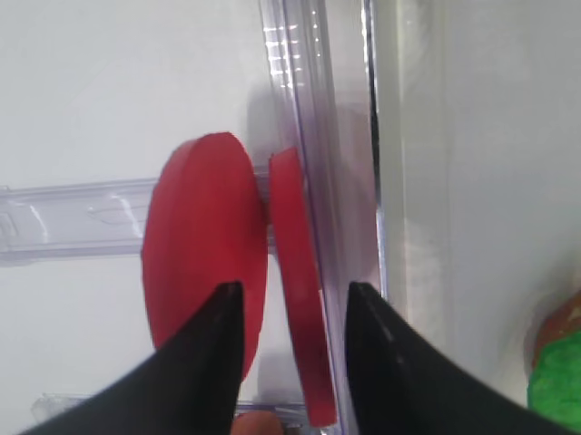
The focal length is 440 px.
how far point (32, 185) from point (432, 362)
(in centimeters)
19.0 centimeters
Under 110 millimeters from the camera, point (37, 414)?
No
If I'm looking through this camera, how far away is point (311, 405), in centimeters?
11.9 centimeters
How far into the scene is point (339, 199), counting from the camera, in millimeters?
176 millimeters
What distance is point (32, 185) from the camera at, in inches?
7.9 inches
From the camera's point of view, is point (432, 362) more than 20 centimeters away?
No
